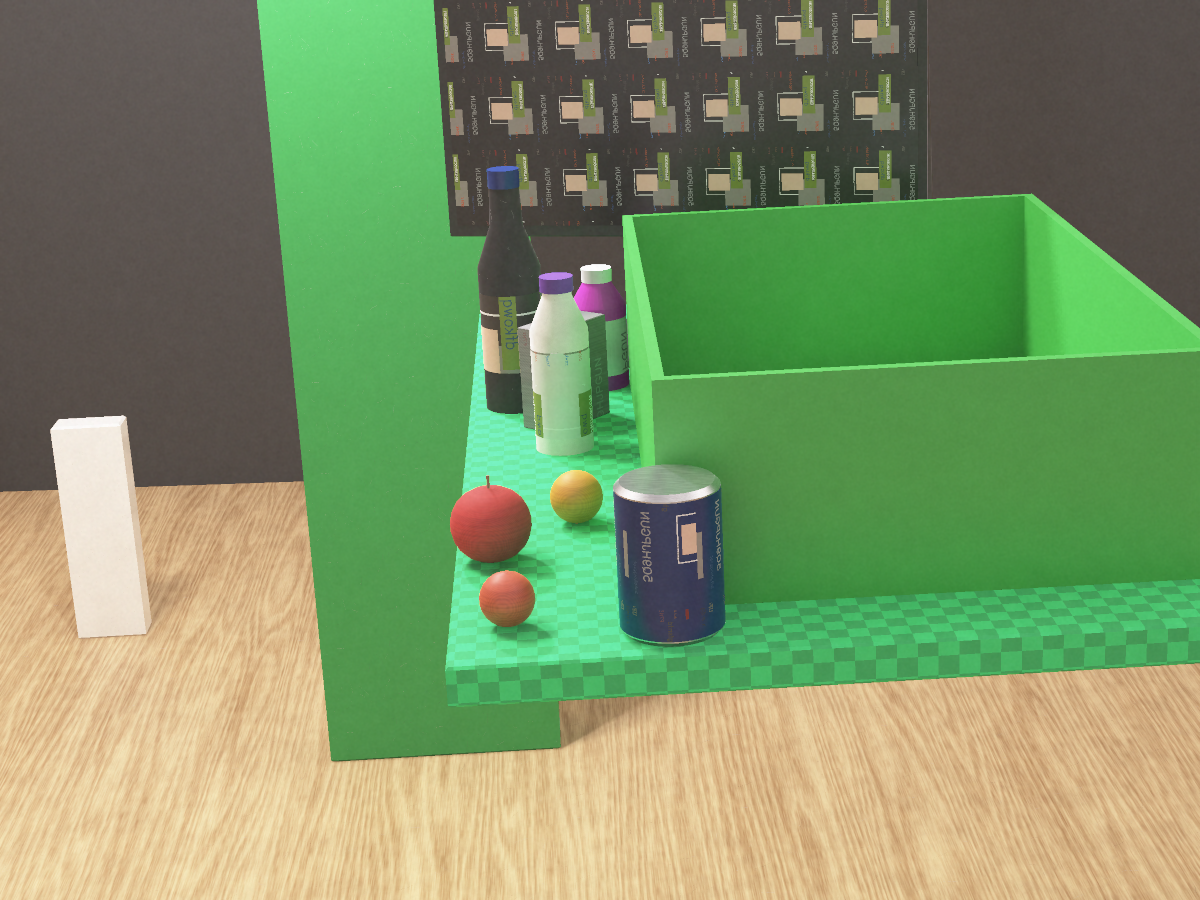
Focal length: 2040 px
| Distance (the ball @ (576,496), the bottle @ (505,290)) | 0.4 meters |
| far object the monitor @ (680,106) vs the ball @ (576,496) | the monitor |
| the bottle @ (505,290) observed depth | 1.9 meters |
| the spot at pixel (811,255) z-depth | 2.0 meters |
